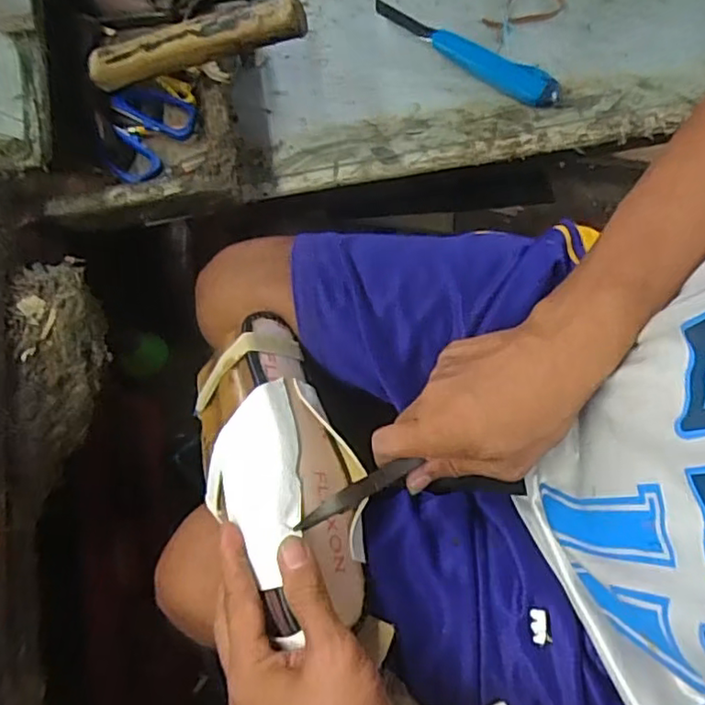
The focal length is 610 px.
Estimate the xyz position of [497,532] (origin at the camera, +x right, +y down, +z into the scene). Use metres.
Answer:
(0.108, 0.133, 0.460)

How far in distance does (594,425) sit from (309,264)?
9.65 inches

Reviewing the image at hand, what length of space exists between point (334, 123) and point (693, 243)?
0.385 m

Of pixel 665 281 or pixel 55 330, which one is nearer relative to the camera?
pixel 665 281

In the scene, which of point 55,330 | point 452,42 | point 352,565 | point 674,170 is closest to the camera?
point 674,170

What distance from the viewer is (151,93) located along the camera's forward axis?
0.573 meters

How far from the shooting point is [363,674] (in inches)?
13.18

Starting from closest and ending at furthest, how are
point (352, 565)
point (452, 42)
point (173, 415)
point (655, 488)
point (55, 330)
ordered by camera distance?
point (655, 488)
point (352, 565)
point (55, 330)
point (452, 42)
point (173, 415)

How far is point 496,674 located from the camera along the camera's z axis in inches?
16.68

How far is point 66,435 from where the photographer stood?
47.1cm

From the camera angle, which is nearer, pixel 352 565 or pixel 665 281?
pixel 665 281

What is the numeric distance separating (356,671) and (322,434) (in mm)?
171

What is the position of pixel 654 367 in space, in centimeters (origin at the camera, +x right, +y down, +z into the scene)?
(17.1, 0.8, 34.3)

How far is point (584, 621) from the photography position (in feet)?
1.369

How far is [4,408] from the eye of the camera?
441 mm

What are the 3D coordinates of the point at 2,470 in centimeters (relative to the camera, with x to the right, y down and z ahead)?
(-23.4, 7.8, 42.3)

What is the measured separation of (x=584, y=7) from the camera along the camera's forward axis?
662 millimetres

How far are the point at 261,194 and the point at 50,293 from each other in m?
0.223

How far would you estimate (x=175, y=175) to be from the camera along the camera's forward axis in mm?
545

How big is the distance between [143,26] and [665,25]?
0.559 meters

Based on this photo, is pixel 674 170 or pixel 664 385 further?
pixel 674 170

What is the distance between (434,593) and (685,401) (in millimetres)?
218

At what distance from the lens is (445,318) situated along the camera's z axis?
1.604 ft
